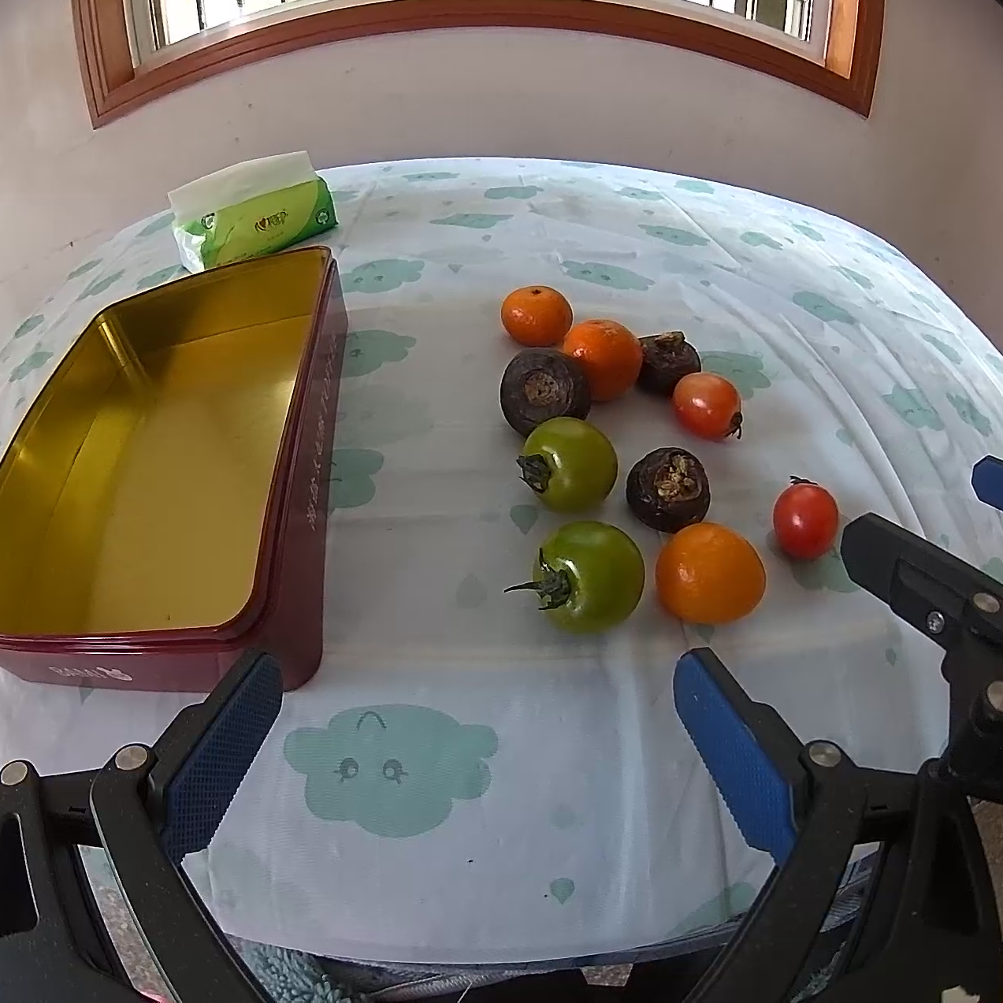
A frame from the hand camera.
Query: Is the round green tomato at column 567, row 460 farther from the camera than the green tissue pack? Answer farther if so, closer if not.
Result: Closer.
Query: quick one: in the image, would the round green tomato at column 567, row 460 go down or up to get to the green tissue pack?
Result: Up.
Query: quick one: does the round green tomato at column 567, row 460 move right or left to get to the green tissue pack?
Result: Left.
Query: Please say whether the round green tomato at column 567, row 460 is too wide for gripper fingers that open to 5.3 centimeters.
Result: No.
